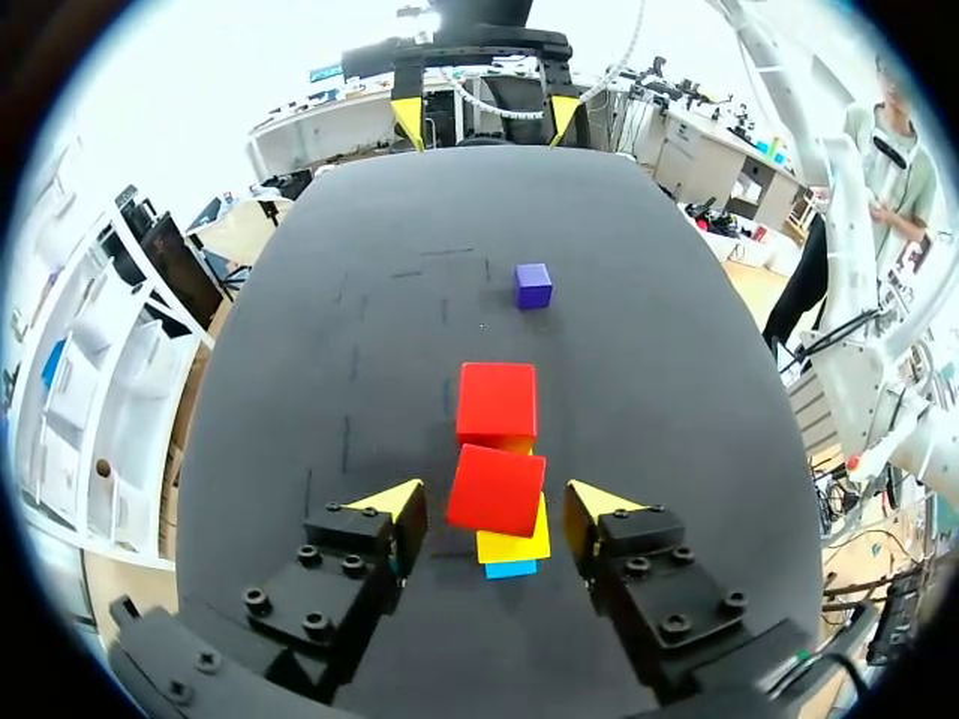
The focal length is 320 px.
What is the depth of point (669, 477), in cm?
21.5
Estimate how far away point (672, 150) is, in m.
1.384
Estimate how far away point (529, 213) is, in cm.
39.2
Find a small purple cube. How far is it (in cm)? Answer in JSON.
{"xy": [534, 285], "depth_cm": 27.6}
